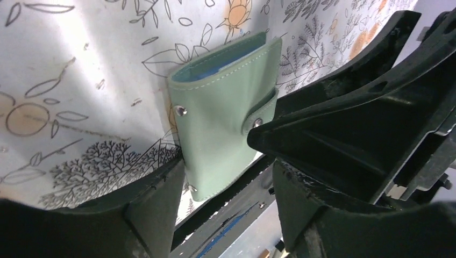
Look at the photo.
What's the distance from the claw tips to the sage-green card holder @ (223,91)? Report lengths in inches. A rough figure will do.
Estimated at 2 in.
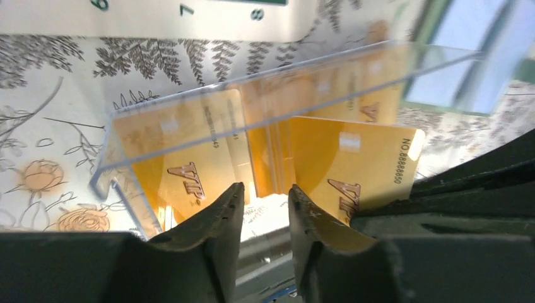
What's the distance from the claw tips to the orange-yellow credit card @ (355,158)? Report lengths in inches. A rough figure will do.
Estimated at 2 in.
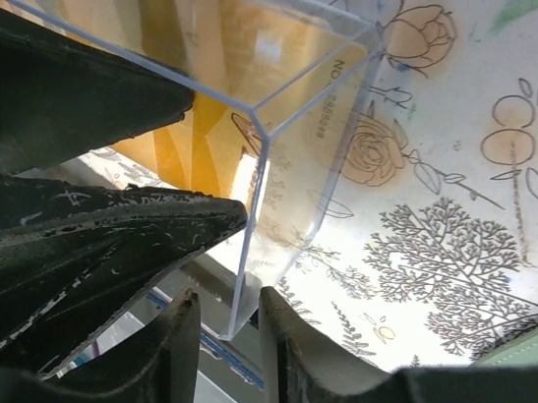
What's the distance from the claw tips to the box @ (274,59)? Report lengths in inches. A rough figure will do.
Estimated at 3 in.
